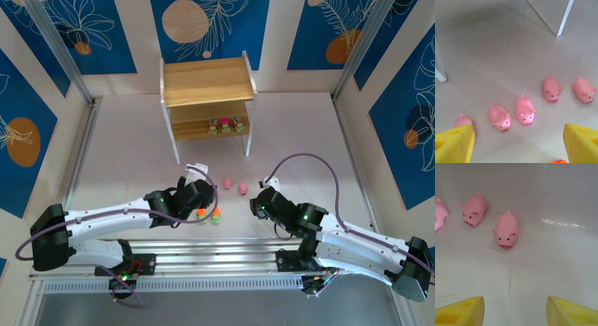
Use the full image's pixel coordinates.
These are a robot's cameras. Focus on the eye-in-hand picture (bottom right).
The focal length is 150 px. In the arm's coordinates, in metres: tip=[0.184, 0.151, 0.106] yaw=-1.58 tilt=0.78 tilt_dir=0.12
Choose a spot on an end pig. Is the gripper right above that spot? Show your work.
End pig: at (506, 229)
Going straight down, the gripper lands at: (524, 300)
Offset right in the picture: about -0.020 m
Offset up in the picture: about 0.088 m
Picture right, in the arm's axes = (cos(yaw), sin(yaw)) = (cos(-1.58), sin(-1.58)) = (-0.009, -1.000)
Picture up, in the arm's axes = (-sin(yaw), cos(yaw)) = (1.000, -0.009)
Move = offset right * picture right + offset up * picture up = -0.020 * (-0.009, -1.000) + 0.088 * (1.000, -0.009) = (0.088, 0.019) m
Target = tip + move = (0.184, 0.151) + (0.088, 0.019) = (0.272, 0.170) m
Length of the move = sqrt(0.088^2 + 0.019^2) = 0.090 m
Lined up (within 0.02 m)? 0.090 >= 0.02, so no
